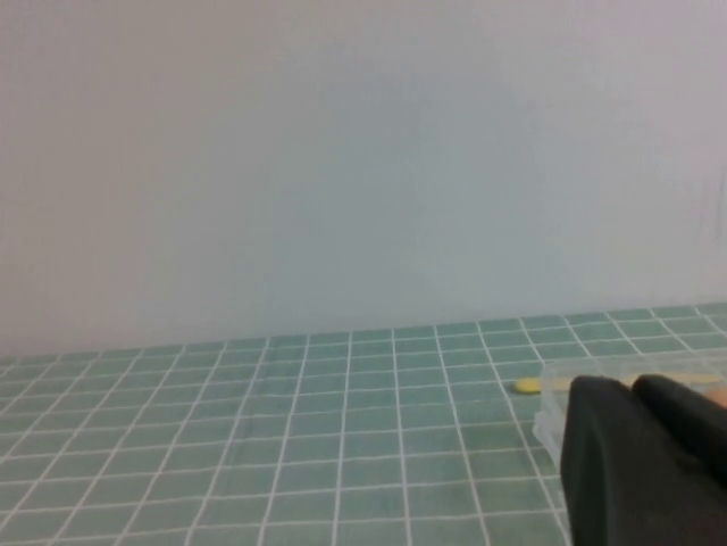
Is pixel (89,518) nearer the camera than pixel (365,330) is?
Yes
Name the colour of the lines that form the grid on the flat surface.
White or pale grey
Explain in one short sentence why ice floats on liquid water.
Ice floats because it is less dense than liquid water.
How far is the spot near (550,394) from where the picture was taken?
47.7 cm
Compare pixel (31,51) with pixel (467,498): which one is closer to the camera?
Pixel (467,498)
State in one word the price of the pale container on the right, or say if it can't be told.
Unknown
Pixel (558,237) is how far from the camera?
74.5 cm
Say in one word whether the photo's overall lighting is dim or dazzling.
Dim
